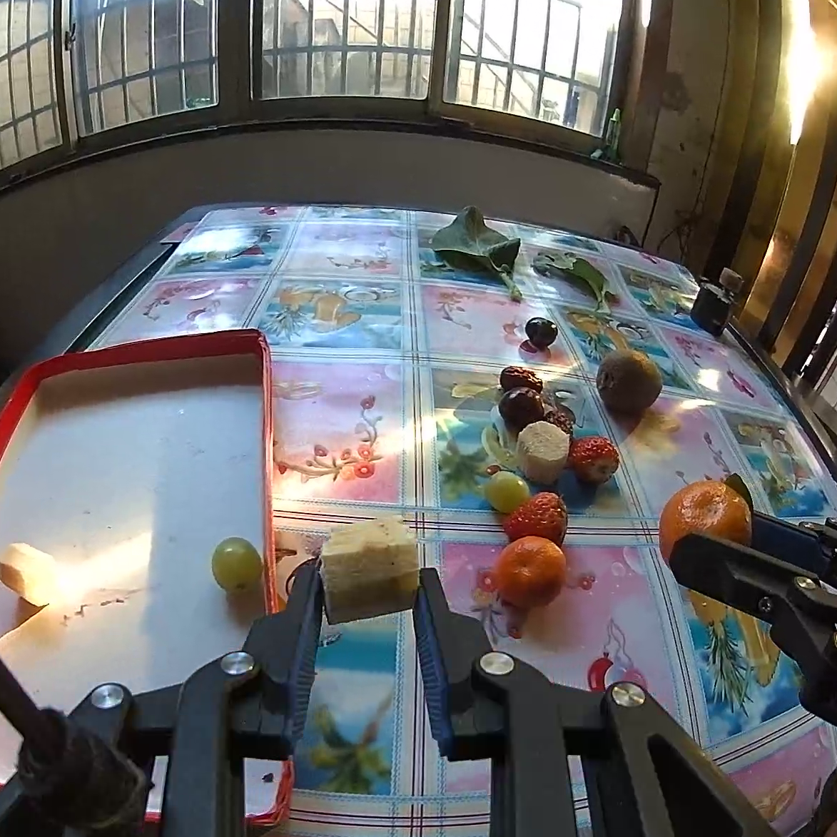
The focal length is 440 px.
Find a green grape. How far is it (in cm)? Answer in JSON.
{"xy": [508, 488], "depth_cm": 22.2}
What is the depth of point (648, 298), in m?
0.462
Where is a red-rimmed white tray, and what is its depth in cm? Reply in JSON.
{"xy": [101, 477], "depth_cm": 23.0}
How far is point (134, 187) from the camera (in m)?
1.024
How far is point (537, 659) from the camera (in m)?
0.176
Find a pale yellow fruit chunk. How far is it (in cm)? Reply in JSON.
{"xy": [369, 570], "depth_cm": 11.3}
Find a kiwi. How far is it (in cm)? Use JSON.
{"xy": [629, 381], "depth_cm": 27.3}
